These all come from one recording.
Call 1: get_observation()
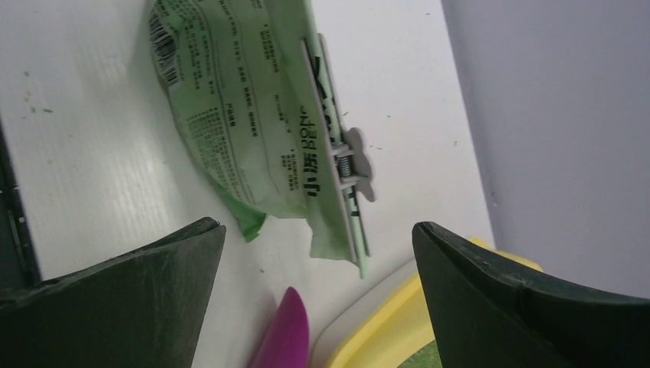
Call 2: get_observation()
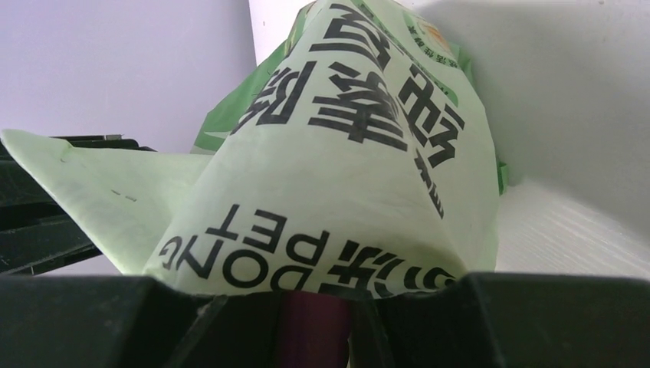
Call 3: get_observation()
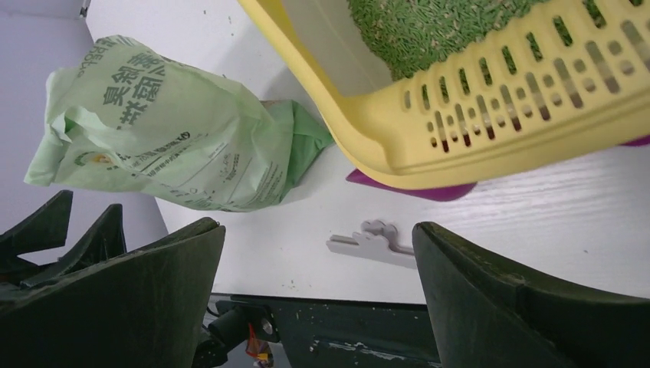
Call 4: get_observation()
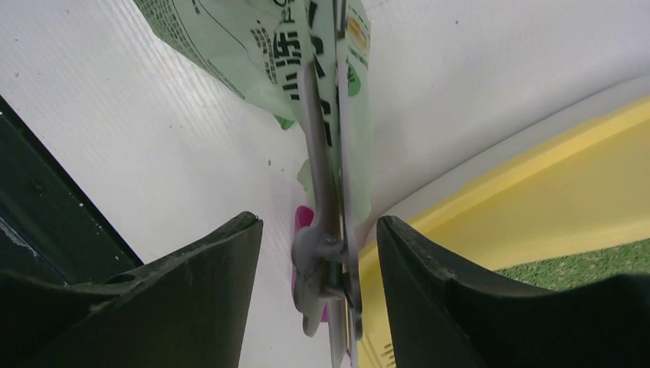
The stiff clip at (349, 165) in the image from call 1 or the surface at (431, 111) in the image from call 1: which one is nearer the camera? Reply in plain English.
The stiff clip at (349, 165) in the image from call 1, by the look of it.

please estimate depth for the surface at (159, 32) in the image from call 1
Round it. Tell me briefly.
Approximately 0.26m.

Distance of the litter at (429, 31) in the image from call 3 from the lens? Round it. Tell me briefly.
About 0.25m from the camera.

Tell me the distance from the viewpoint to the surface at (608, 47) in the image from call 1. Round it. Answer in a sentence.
Its depth is about 0.52m.

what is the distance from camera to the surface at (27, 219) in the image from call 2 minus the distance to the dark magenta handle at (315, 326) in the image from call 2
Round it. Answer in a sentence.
My estimate is 0.07m.

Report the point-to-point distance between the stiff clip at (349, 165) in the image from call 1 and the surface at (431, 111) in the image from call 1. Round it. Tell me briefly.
Approximately 0.45m.

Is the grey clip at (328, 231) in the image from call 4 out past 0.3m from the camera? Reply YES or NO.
NO

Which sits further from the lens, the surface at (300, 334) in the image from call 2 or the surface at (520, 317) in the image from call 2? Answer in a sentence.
That would be the surface at (300, 334) in the image from call 2.

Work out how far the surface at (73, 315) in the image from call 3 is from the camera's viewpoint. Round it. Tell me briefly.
Depth: 0.06m.

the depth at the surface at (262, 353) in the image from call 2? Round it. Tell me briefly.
Close to 0.08m.

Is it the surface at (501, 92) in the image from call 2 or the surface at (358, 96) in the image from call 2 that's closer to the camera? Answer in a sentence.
The surface at (358, 96) in the image from call 2 is in front.

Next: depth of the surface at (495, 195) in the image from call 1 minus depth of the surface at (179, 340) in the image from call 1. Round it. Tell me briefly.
About 0.59m further away.

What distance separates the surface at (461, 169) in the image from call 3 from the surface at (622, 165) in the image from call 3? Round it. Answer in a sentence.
My estimate is 0.11m.

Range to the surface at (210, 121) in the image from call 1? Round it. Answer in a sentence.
Its depth is about 0.25m.

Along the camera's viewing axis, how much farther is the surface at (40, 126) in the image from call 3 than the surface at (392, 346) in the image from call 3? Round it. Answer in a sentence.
My estimate is 0.32m.

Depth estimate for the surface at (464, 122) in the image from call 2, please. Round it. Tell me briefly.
About 0.12m from the camera.

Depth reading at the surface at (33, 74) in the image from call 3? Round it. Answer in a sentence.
It's roughly 0.74m from the lens.

